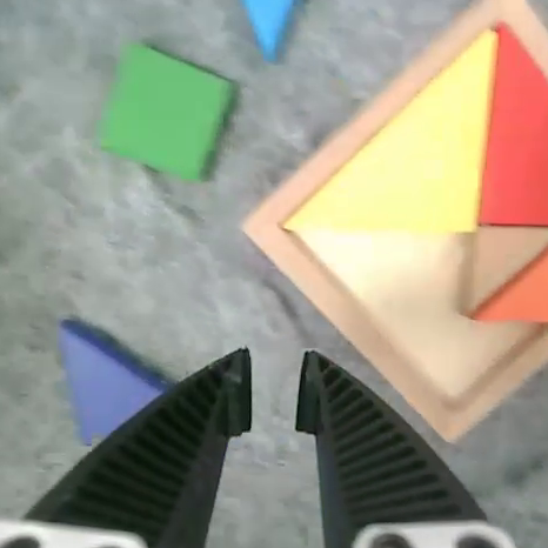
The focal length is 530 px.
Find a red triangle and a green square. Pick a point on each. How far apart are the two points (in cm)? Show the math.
Red triangle: at (543, 152), depth ≈ 18.5 cm
Green square: at (164, 112), depth ≈ 17.8 cm
Gap across the image ≈ 13.0 cm
Depth gap = 18.5 - 17.8 = 0.7 cm
Total distance = √(gap across the image² + depth gap²) = √(13.0² + 0.7²) = 13.0 cm
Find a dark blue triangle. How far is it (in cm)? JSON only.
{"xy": [102, 383], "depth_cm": 19.4}
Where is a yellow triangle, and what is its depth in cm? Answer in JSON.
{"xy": [421, 164], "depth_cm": 18.4}
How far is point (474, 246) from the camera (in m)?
0.196
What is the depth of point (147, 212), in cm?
19.0
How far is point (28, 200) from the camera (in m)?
0.186
